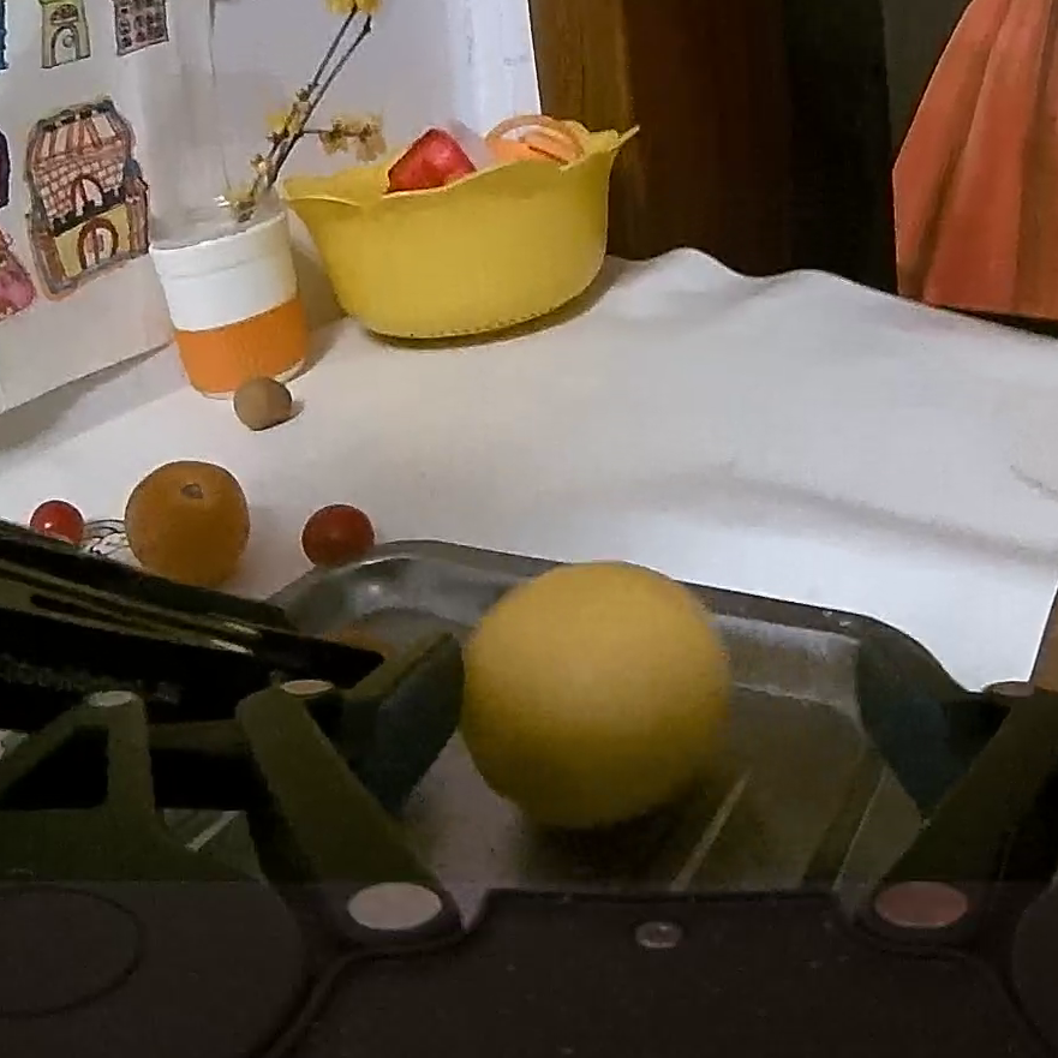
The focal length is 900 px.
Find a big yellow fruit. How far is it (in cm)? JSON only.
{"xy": [545, 691], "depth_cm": 14.1}
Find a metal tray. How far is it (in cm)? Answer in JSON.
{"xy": [800, 804], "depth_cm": 18.2}
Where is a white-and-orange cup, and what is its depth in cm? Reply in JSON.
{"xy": [232, 294], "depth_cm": 44.4}
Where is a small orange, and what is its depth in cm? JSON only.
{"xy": [185, 522], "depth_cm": 27.8}
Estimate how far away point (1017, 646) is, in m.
0.218
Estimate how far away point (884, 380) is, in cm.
40.4
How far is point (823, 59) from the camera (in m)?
0.708
